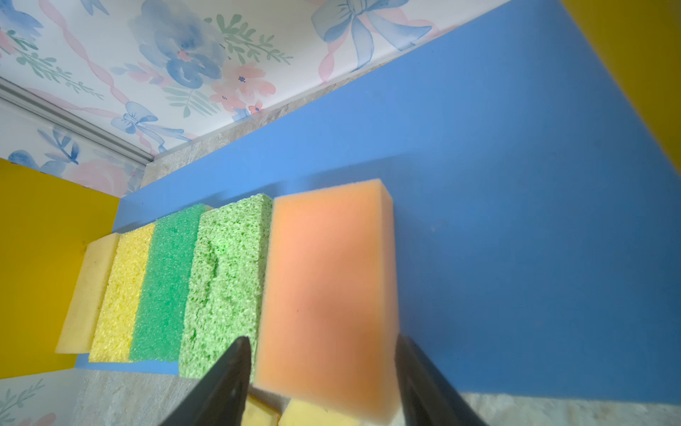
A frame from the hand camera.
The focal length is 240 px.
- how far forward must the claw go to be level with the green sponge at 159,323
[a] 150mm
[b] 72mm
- b
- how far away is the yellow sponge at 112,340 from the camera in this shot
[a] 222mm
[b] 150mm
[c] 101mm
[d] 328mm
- a
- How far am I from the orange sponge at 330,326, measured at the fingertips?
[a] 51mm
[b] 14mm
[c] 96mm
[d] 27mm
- b
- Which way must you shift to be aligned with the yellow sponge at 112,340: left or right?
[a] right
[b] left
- b
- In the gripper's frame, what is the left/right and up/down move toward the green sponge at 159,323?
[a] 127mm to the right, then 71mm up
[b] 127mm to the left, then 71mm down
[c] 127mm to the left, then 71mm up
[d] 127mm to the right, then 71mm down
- b
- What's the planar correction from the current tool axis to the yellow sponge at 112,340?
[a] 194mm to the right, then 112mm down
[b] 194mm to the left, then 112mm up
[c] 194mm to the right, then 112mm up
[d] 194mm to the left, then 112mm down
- d
